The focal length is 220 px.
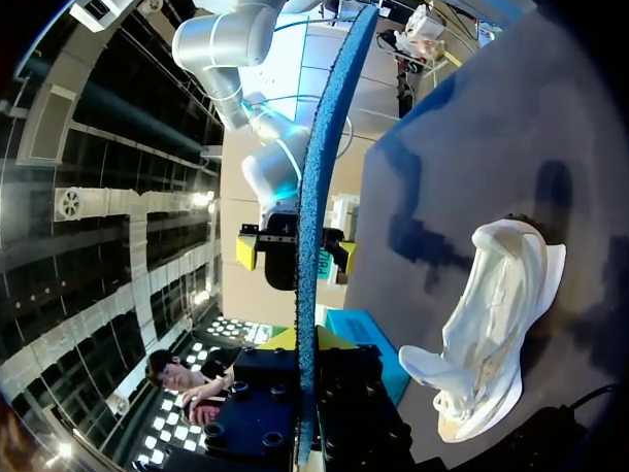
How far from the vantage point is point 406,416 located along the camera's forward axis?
310 mm

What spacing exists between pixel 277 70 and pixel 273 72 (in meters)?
0.039

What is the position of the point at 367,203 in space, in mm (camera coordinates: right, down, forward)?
(219, -134, 874)

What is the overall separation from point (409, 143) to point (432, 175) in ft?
0.535

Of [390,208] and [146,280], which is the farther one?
[146,280]

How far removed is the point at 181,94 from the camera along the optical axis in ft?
14.386

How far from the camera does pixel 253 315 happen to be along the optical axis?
2.571 meters

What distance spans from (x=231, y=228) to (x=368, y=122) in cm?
188.6

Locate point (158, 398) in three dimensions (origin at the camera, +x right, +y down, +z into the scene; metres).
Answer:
(-4.237, 4.393, 3.489)

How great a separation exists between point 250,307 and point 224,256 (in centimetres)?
73.0

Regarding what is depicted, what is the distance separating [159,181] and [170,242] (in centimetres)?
201.1

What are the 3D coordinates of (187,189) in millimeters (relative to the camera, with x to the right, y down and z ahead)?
(-4198, -1591, 6232)

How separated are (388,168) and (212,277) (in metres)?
8.006

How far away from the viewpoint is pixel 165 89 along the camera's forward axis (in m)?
3.704

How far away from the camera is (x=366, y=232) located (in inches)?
33.38

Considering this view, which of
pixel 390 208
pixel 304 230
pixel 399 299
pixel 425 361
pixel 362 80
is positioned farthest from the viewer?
pixel 362 80

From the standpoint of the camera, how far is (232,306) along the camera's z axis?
100.01 inches

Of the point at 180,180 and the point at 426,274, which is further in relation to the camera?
the point at 180,180

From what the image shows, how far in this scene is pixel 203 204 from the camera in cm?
698.6

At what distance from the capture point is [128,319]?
398.9 centimetres

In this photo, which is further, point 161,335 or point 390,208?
point 161,335

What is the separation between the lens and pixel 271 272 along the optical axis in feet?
1.022

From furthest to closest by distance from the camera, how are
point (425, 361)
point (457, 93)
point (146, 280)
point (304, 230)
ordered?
point (146, 280)
point (457, 93)
point (425, 361)
point (304, 230)
